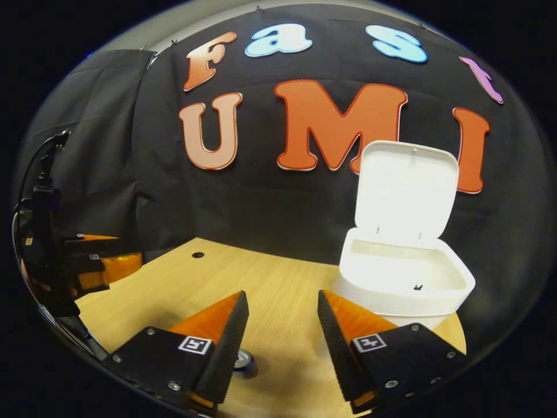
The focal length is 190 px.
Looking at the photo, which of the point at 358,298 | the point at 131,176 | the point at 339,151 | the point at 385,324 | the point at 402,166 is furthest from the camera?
the point at 131,176

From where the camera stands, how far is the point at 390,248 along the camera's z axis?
0.31 m

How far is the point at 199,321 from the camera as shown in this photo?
89 mm

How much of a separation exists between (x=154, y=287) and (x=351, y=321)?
61.5cm

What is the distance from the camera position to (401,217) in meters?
0.29

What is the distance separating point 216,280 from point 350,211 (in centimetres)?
48.5

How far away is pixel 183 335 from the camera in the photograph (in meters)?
0.06

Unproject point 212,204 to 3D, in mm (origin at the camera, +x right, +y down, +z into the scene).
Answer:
(-254, -20, 684)

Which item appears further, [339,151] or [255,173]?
[255,173]

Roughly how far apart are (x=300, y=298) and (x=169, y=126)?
78.7 centimetres

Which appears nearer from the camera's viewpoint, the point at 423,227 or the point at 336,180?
the point at 423,227

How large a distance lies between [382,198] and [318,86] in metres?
0.36

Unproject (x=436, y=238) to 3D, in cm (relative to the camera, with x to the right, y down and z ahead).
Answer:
(31.0, 6.2, 26.2)

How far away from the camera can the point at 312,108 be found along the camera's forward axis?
1.364 ft

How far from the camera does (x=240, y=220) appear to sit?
0.67 m

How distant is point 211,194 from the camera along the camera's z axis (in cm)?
66.4

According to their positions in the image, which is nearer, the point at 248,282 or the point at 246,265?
the point at 248,282

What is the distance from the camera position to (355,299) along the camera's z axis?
0.564 ft

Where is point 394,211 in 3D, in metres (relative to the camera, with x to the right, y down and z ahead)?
(0.215, 0.004, 0.295)

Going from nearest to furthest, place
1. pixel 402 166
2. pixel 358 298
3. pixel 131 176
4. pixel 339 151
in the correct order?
1. pixel 358 298
2. pixel 402 166
3. pixel 339 151
4. pixel 131 176

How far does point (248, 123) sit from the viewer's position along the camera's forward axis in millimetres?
495

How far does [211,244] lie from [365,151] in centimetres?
72.7

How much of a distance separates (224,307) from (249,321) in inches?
14.27
